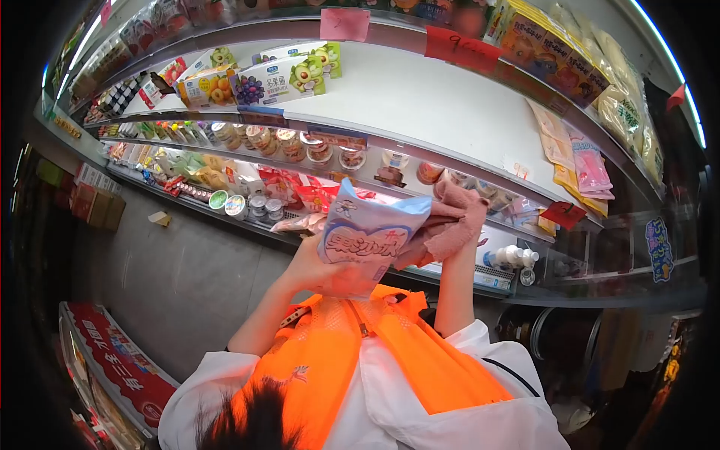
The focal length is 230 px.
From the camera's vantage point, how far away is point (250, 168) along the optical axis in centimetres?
108.9

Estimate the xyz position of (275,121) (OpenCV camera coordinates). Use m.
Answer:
(-0.230, -0.270, 0.535)

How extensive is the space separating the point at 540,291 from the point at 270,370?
127.2 cm

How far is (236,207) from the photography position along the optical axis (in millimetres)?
959

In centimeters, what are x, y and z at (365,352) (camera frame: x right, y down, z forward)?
(0.3, 16.1, 25.6)

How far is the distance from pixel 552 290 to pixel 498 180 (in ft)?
2.831

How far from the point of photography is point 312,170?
0.807 meters

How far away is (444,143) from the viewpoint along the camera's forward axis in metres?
0.509

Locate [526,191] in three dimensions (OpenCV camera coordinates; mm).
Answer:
(447, -91, 513)

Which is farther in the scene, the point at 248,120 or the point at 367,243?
the point at 248,120

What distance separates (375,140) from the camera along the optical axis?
1.714 ft

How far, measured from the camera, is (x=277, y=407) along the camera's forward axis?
0.485 ft

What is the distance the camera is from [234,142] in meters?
0.777

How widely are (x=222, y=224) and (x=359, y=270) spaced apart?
127.0cm

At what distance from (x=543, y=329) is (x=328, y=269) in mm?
1238

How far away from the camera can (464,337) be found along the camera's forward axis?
0.310m

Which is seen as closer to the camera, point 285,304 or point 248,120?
point 285,304

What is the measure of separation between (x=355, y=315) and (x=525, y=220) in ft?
2.629

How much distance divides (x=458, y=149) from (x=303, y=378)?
0.550m

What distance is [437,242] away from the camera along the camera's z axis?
322 millimetres
